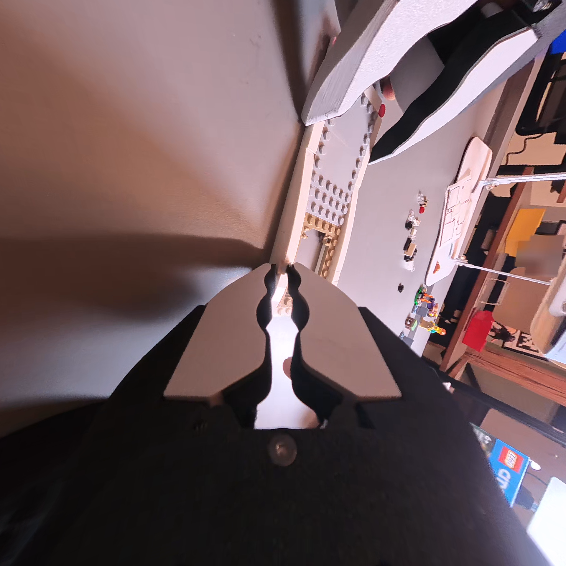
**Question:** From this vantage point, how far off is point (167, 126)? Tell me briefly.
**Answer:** Depth: 92 millimeters.

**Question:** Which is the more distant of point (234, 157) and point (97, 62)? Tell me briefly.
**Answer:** Looks like point (234, 157).

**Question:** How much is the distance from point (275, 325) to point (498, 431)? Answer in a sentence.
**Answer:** My estimate is 3555 millimeters.

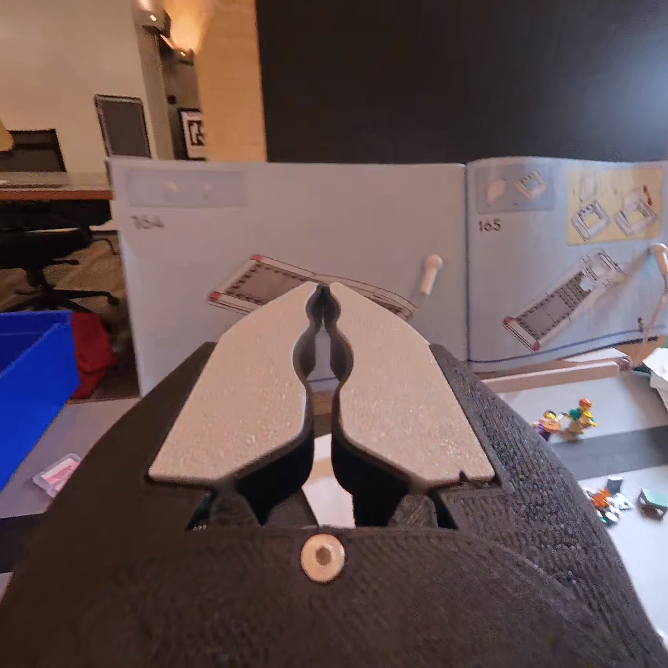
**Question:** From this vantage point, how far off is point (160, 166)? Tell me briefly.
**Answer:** Depth: 165 millimeters.

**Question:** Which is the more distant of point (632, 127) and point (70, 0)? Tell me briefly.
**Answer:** Looks like point (70, 0).

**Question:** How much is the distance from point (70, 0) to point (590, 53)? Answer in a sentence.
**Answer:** My estimate is 4731 millimeters.

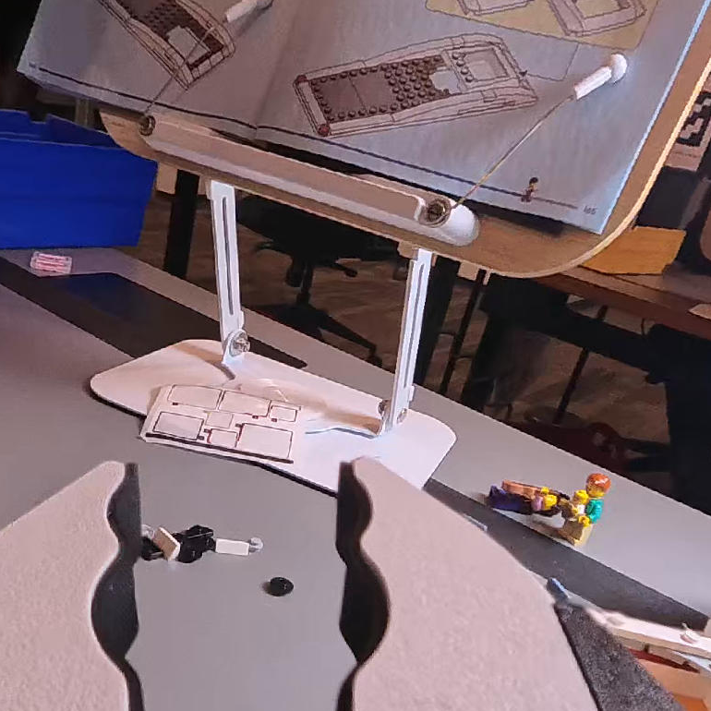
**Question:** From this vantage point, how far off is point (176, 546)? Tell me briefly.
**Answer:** Depth: 321 millimeters.

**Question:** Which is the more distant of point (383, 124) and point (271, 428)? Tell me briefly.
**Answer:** Looks like point (271, 428).

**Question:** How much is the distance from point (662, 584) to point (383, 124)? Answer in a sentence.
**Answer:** My estimate is 287 millimeters.

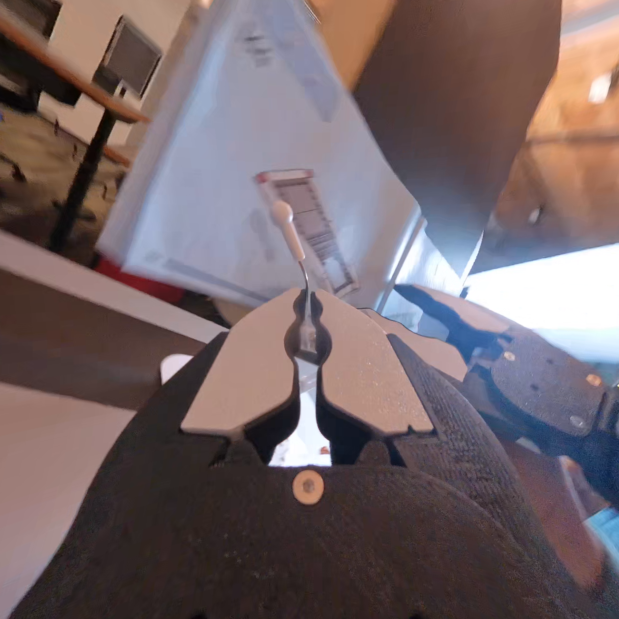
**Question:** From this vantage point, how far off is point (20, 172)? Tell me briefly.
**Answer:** Depth: 1752 millimeters.

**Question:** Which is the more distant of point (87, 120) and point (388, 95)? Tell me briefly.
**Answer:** Looks like point (87, 120).

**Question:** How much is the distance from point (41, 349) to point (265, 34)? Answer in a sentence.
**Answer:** My estimate is 284 millimeters.

